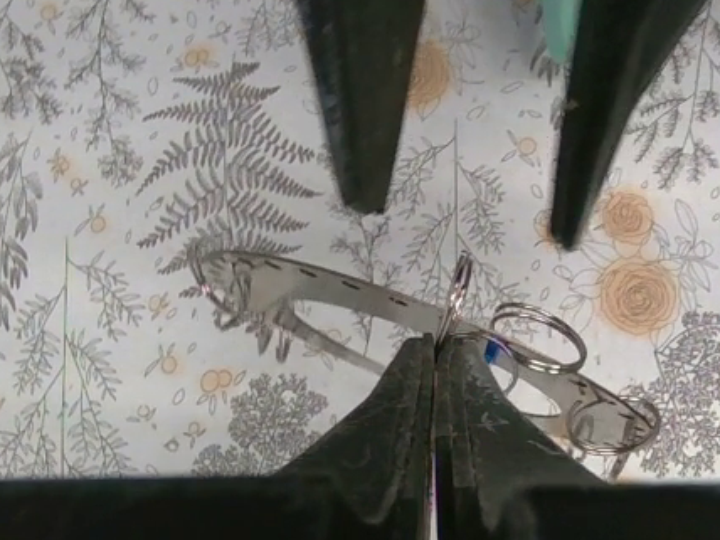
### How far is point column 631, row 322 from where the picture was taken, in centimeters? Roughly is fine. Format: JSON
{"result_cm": 35}

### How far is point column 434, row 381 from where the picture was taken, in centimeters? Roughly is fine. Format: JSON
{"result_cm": 11}

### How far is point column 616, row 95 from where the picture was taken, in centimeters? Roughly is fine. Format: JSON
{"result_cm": 10}

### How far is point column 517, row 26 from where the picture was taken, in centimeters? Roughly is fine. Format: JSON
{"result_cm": 39}

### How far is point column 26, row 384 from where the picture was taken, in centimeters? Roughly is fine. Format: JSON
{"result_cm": 40}

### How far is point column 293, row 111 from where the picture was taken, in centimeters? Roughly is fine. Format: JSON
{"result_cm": 41}

